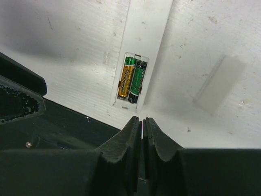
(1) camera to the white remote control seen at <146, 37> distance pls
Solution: 15.7cm
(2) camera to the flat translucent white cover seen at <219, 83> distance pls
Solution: 18.4cm
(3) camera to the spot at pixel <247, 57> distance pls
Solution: 16.9cm
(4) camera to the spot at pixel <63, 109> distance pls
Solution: 22.9cm
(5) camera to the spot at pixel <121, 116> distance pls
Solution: 21.9cm
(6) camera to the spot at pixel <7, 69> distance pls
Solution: 13.0cm
